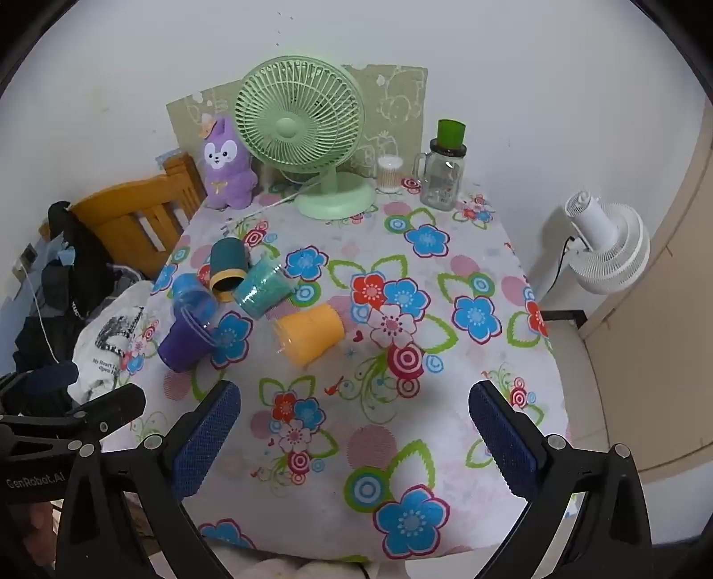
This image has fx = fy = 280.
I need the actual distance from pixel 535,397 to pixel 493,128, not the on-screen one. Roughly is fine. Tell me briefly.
Roughly 58 centimetres.
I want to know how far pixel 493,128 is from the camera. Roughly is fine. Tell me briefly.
Roughly 49 centimetres from the viewpoint.
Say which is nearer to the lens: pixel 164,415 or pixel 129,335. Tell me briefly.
That would be pixel 164,415.
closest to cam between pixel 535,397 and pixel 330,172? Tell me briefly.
That would be pixel 535,397.
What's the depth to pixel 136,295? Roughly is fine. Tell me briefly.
About 61 centimetres.
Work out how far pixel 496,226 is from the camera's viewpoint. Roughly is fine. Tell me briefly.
It's 51 centimetres away.
